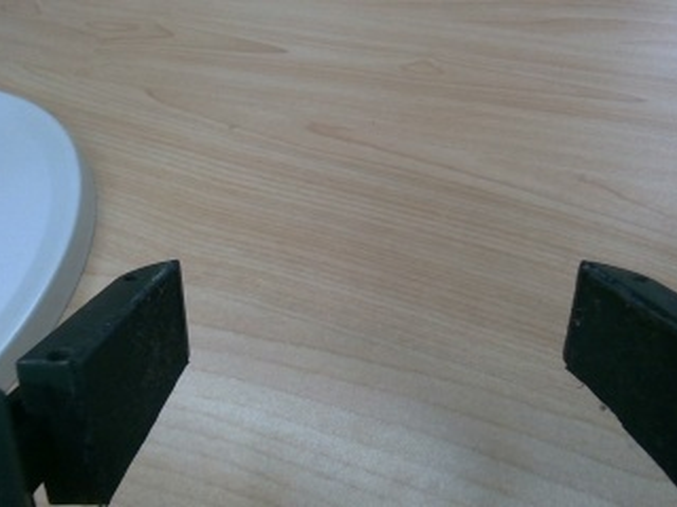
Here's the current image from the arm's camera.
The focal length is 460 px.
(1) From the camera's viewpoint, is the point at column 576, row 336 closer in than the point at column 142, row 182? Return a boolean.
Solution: true
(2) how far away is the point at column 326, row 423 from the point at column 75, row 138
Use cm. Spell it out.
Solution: eighteen centimetres
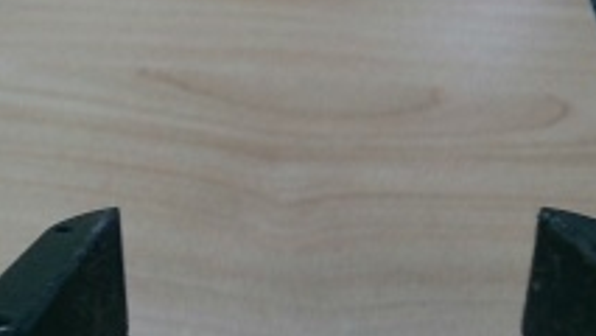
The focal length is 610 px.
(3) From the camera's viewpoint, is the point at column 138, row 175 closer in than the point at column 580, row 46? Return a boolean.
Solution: true
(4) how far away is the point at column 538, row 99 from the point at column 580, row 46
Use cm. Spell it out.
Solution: three centimetres
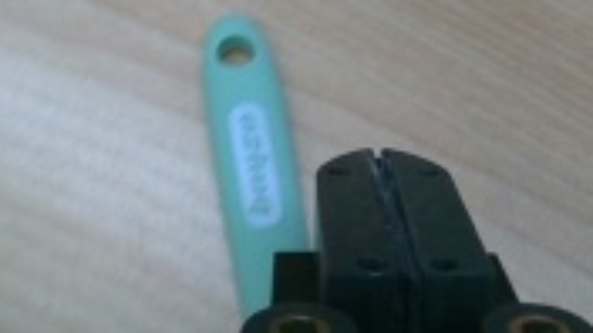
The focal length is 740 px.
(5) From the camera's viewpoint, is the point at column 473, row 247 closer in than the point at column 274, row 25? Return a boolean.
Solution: true
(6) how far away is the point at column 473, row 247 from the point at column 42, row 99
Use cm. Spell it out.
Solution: ten centimetres
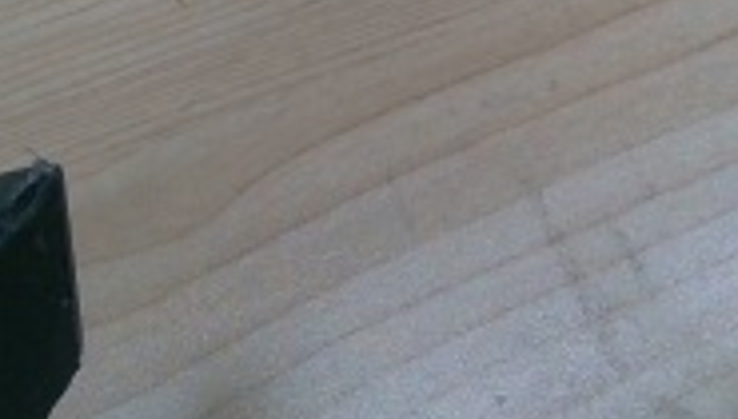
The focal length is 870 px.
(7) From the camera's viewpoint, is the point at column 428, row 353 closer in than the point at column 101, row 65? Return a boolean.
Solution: true
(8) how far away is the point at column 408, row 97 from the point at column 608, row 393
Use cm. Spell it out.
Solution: six centimetres
